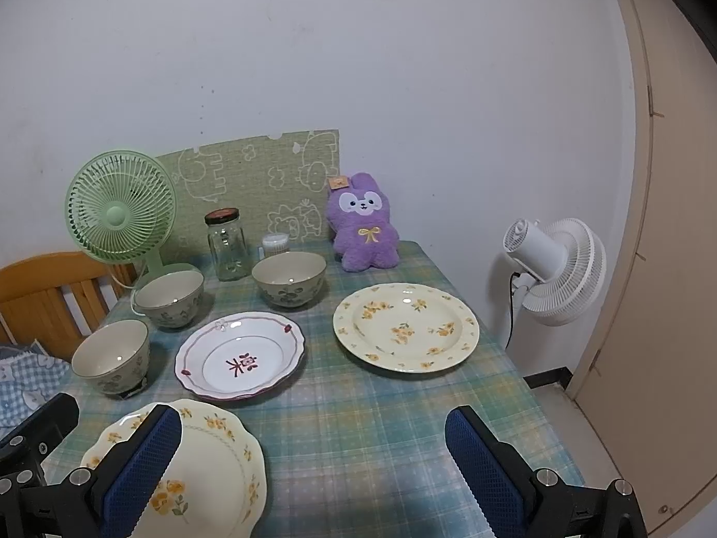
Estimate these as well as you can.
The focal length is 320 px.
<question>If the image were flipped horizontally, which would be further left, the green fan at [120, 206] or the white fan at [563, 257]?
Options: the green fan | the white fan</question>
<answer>the white fan</answer>
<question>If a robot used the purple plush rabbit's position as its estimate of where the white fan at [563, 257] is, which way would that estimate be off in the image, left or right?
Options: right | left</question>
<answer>left</answer>
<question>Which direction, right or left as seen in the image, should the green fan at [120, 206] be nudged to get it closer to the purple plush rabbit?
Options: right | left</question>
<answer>right</answer>
